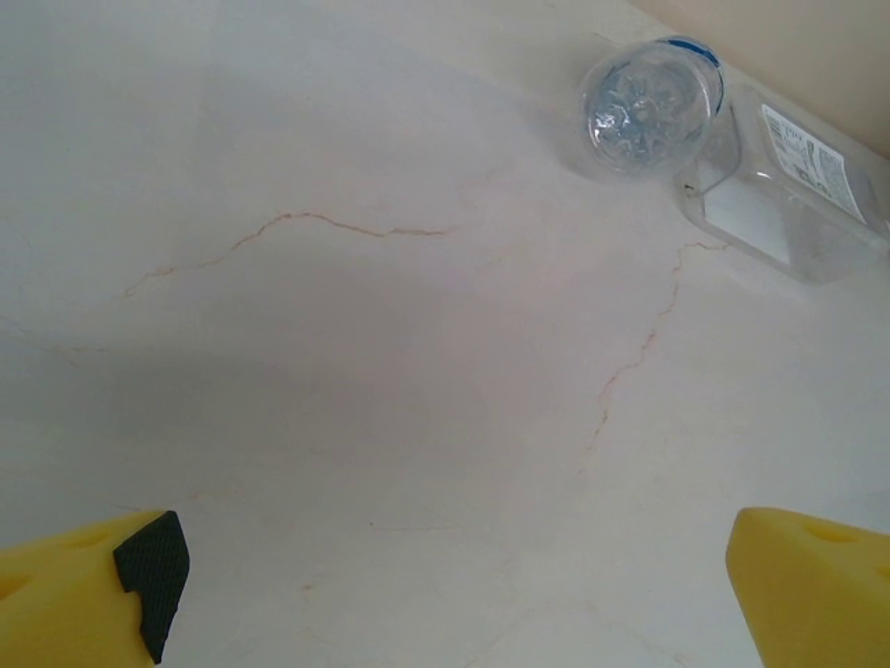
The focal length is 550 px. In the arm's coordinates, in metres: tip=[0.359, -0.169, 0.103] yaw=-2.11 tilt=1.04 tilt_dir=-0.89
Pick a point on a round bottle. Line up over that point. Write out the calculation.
Round bottle: pixel (643, 107)
Going straight down, the gripper lands at: (310, 574)
Error right in the picture ≈ 0.131 m
Error up in the picture ≈ 0.216 m
Picture right, in the arm's axes = (cos(yaw), sin(yaw)) = (cos(-2.11), sin(-2.11)) = (-0.513, -0.858)
Picture up, in the arm's axes = (-sin(yaw), cos(yaw)) = (0.858, -0.513)
Move = error right * picture right + error up * picture up = 0.131 * (-0.513, -0.858) + 0.216 * (0.858, -0.513) = (0.118, -0.223) m
New position = tip + move = (0.359, -0.169) + (0.118, -0.223) = (0.477, -0.392) m
Length of the move = sqrt(0.118^2 + (-0.223)^2) = 0.252 m
Lined up before moving (within 0.02 m)? 0.252 >= 0.02, so no
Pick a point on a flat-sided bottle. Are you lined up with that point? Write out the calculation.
Flat-sided bottle: pixel (787, 187)
Going straight down, the gripper lands at: (310, 574)
Error right in the picture ≈ 0.235 m
Error up in the picture ≈ 0.203 m
Picture right, in the arm's axes = (cos(yaw), sin(yaw)) = (cos(-2.11), sin(-2.11)) = (-0.513, -0.858)
Picture up, in the arm's axes = (-sin(yaw), cos(yaw)) = (0.858, -0.513)
Move = error right * picture right + error up * picture up = 0.235 * (-0.513, -0.858) + 0.203 * (0.858, -0.513) = (0.054, -0.306) m
New position = tip + move = (0.359, -0.169) + (0.054, -0.306) = (0.413, -0.475) m
Length of the move = sqrt(0.054^2 + (-0.306)^2) = 0.311 m
Lined up (within 0.02 m)? 0.311 >= 0.02, so no
